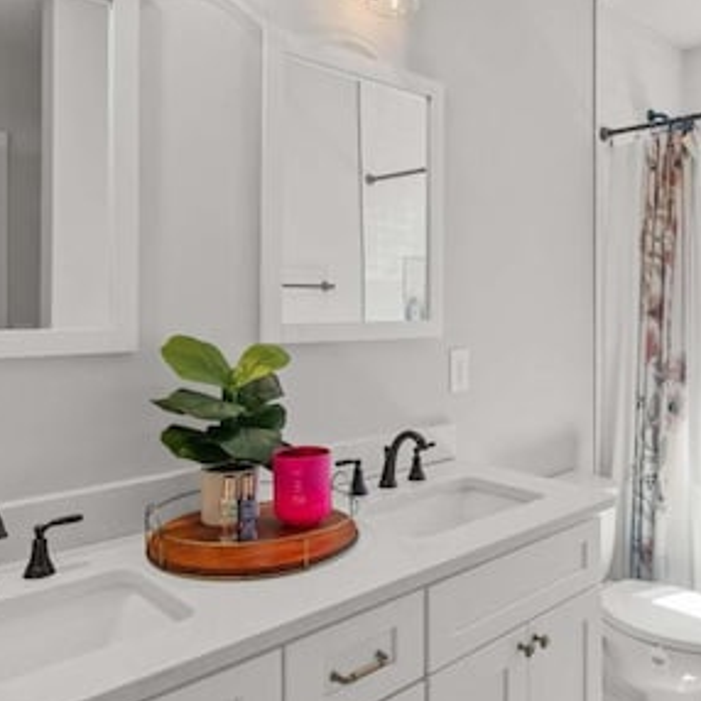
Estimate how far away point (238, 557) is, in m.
1.194
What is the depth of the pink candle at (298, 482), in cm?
132.2
